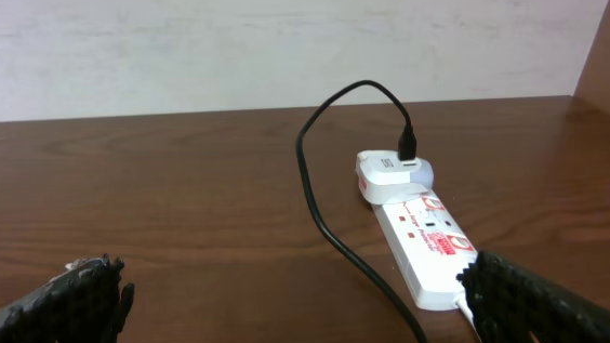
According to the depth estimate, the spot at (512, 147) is 49.3 cm from the camera.
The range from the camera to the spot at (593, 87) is 62.0 cm.
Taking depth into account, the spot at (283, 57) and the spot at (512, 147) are 35.9 cm apart.
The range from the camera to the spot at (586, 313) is 6.6 cm.
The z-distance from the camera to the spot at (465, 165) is 45.5 cm.
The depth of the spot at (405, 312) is 27.3 cm.
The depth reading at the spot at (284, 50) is 55.8 cm.
